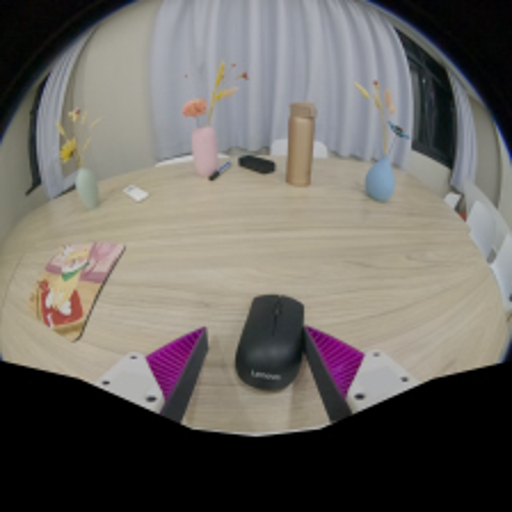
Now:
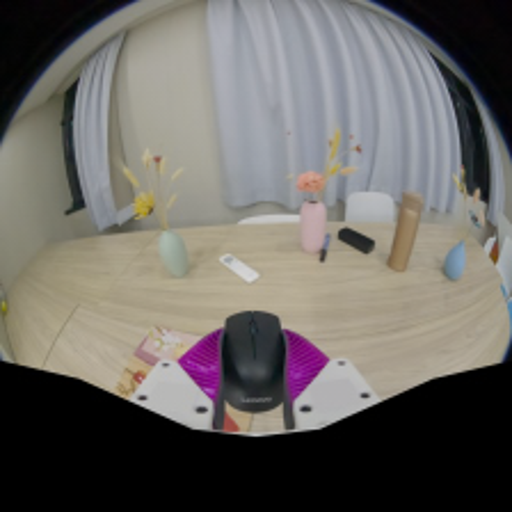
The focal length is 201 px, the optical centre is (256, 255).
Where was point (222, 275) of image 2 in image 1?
[121, 201]
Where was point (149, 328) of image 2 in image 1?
[58, 247]
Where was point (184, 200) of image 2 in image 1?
[119, 159]
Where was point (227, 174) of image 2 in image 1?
[155, 130]
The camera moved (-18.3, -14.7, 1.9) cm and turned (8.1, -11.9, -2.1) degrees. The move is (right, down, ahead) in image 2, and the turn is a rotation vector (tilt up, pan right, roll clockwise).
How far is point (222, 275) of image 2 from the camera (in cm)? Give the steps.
In image 1: (121, 201)
Lens distortion: too large to triangulate
Estimated depth ~ 52.1 cm
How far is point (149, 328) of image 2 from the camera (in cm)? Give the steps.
In image 1: (58, 247)
Lens distortion: too large to triangulate
Estimated depth ~ 37.8 cm
